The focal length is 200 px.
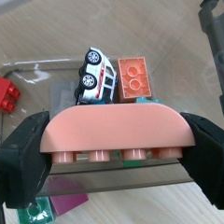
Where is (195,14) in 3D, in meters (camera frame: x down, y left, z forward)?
(-0.082, -0.070, 0.175)

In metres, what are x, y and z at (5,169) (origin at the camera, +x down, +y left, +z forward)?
(0.018, 0.034, 0.062)

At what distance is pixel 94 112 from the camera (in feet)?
0.24

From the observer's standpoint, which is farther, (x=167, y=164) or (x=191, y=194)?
(x=191, y=194)

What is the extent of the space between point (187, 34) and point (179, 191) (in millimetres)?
211

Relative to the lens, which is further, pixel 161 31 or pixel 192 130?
pixel 161 31

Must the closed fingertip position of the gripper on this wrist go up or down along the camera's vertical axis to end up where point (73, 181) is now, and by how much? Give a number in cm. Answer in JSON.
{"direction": "down", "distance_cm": 2.7}

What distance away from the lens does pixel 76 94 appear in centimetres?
22.8

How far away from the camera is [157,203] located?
225 millimetres

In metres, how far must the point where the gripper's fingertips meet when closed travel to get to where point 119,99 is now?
0.12

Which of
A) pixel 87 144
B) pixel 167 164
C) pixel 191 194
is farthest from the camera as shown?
pixel 191 194

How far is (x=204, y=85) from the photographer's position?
27.6cm

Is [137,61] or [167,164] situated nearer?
[167,164]

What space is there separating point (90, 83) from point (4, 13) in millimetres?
172

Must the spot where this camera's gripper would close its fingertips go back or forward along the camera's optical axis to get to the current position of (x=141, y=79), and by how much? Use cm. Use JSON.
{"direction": "forward", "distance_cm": 12.3}

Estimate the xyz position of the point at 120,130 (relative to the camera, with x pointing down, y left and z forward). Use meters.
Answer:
(0.007, -0.003, 0.074)

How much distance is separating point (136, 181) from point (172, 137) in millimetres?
37

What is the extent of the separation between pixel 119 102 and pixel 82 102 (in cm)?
4.9

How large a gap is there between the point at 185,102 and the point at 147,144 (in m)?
0.21

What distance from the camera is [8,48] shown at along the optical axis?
0.25m

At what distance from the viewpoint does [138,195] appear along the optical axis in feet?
0.74

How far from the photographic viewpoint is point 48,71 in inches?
9.71

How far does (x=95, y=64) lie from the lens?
20.8cm

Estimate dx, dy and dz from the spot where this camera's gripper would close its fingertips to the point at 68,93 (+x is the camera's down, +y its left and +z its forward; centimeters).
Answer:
(-2.8, 5.3, 12.9)

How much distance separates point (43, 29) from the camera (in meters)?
0.26

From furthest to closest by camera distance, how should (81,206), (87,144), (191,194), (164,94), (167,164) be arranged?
1. (164,94)
2. (191,194)
3. (81,206)
4. (167,164)
5. (87,144)

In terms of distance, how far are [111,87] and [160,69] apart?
0.09 metres
